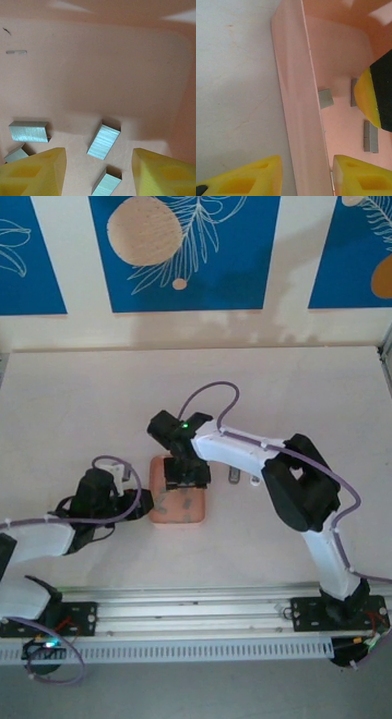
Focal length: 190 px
**Question:** The point at (343, 85): more than 7 centimetres from the lens or not?
**Answer:** Yes

**Question:** The point at (248, 124): more than 5 centimetres from the lens or not?
**Answer:** Yes

**Question:** The staples @ (371, 136): more than 30 centimetres from the lens or not?
**Answer:** No

**Question:** The point at (363, 69): more than 9 centimetres from the lens or not?
**Answer:** Yes

**Question:** The point at (382, 171): more than 3 centimetres from the lens or not?
**Answer:** Yes

**Question:** The point at (274, 21): more than 22 centimetres from the lens or not?
**Answer:** No

**Question:** Which of these two is further from the camera: the point at (325, 126), the point at (351, 163)? Tell me briefly.
**Answer:** the point at (325, 126)

**Question:** how far away is the point at (343, 85) from the staples @ (371, 136)
In centimetres, please. A rough figure will do. Tell me briefly.
**Answer:** The distance is about 5 centimetres.

